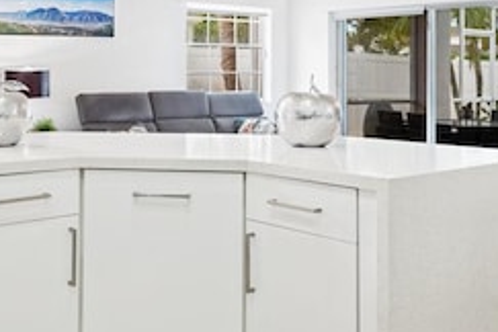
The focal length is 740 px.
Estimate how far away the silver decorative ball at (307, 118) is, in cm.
251.6
